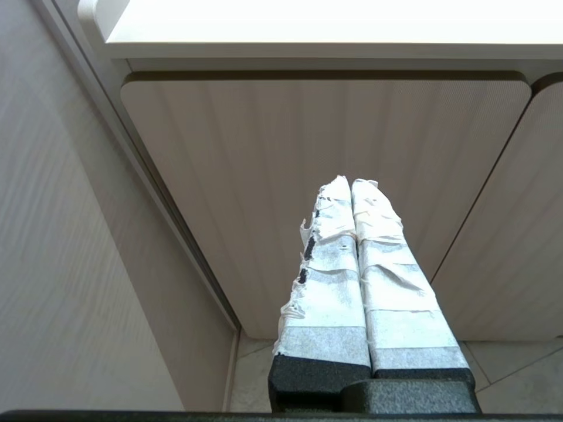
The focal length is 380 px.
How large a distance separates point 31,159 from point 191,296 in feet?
1.504

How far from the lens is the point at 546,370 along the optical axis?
98.6 cm

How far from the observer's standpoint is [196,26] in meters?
0.362

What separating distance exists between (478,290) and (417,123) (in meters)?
0.492

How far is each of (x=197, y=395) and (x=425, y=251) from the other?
54.6 cm

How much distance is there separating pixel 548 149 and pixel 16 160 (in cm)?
53.1

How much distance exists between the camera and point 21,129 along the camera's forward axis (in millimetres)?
347

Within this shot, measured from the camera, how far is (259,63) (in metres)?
0.368

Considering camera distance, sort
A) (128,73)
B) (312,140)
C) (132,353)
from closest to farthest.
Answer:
(128,73) < (312,140) < (132,353)

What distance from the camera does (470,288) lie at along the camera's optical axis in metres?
0.734

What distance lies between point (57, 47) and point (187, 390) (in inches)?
24.20

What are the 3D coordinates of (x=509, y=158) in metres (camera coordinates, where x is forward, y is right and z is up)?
(0.429, 0.269, 0.062)

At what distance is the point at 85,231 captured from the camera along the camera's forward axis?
0.433 metres

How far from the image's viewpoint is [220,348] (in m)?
0.972

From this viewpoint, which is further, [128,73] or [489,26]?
[128,73]

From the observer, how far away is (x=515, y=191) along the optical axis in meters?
0.476

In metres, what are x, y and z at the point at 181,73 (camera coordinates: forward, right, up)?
(0.385, -0.096, 0.134)

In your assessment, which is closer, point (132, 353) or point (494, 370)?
point (132, 353)

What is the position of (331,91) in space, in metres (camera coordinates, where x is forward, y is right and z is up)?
(0.375, 0.049, 0.118)

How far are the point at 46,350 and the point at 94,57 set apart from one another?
292 mm

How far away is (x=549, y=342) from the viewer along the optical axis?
1028 mm

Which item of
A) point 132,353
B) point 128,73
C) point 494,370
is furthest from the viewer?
point 494,370

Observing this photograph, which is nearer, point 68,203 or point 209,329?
point 68,203
